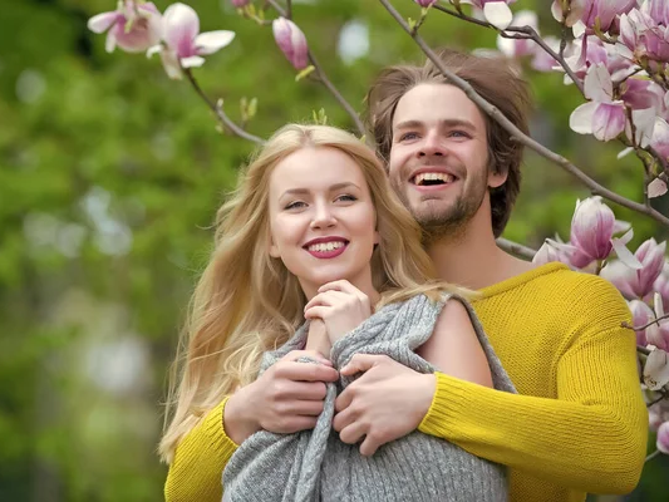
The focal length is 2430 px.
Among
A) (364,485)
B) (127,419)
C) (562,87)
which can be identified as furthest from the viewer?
(127,419)

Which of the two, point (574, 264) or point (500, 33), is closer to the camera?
point (500, 33)

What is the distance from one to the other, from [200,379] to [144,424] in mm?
25239

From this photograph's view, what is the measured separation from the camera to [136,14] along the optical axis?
19.1 ft

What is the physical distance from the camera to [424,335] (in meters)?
4.51

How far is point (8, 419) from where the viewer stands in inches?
685

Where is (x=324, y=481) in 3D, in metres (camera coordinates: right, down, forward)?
(-0.02, 0.42, 4.41)

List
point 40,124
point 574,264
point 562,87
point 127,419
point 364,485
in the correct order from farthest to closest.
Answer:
1. point 127,419
2. point 40,124
3. point 562,87
4. point 574,264
5. point 364,485

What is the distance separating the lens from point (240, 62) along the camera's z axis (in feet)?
45.2

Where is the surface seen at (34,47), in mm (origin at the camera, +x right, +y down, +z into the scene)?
(-1689, -1148, 13656)

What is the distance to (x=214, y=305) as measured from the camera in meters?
5.34

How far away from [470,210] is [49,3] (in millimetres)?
8648

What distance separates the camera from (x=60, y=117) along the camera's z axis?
1451 cm

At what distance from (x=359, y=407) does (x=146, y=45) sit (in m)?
1.85

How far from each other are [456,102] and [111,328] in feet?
81.1

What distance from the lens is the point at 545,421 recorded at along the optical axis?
442 cm

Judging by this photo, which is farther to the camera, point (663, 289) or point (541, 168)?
point (541, 168)

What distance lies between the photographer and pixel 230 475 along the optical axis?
469cm

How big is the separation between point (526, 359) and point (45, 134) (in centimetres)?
1066

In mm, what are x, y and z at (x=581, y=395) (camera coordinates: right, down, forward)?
(475, 279, 4668)

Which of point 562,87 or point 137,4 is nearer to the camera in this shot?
point 137,4

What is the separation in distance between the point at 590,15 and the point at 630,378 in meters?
0.76

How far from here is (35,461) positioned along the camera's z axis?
20275mm
